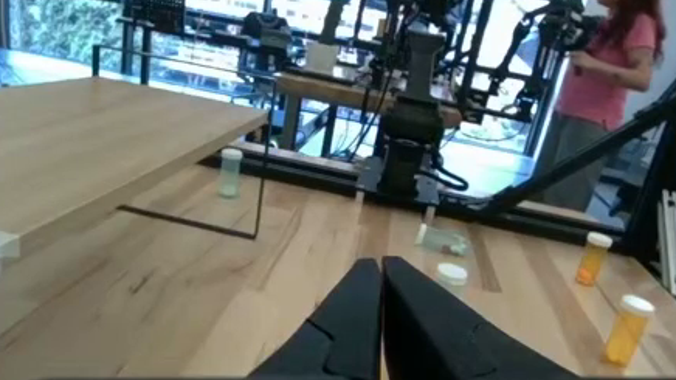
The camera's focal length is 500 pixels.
Your fingertips get to the white cap @ 634,304 if you move the hand 0.258 m right, 0.190 m down and 0.287 m forward.
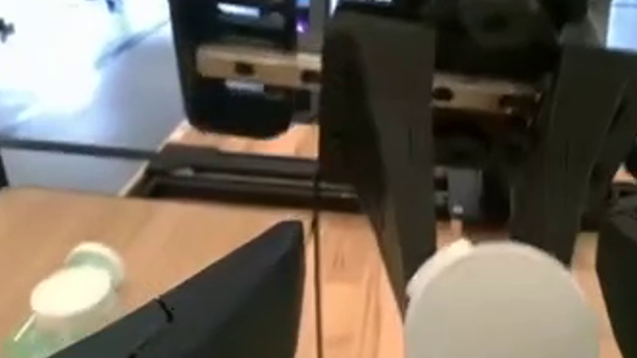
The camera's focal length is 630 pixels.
Your fingertips get to the white bottle cap @ 499,322 if you move the hand 0.006 m right, 0.003 m down and 0.017 m back.
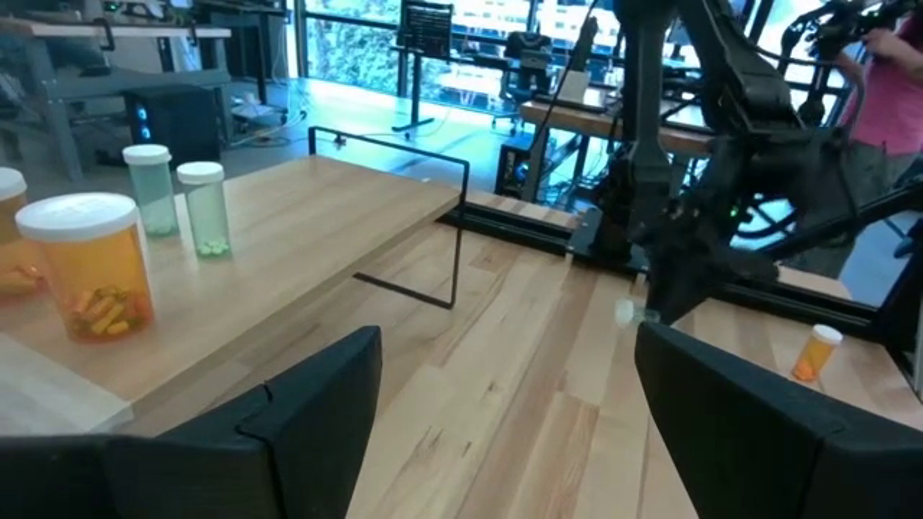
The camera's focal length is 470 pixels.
Your fingertips get to the pale teal bottle @ 199,175 if you move the hand 0.179 m left, 0.008 m up and 0.197 m forward.
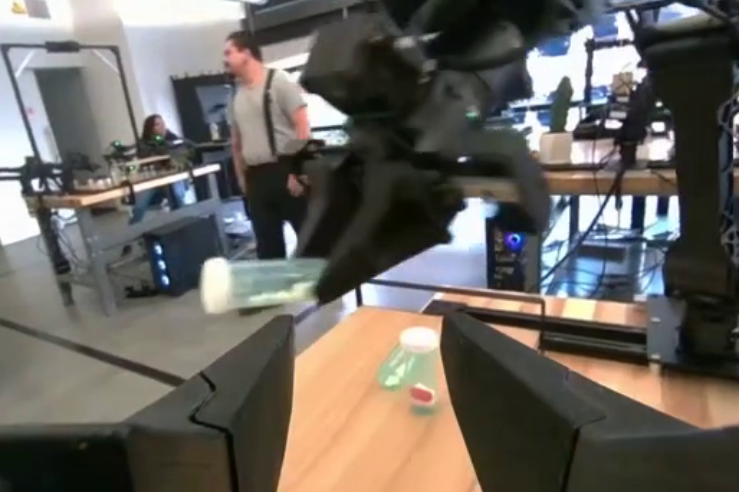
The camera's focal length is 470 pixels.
Your fingertips get to the white cap @ 420,340 if you move the hand 0.059 m right, 0.118 m down and 0.199 m forward.
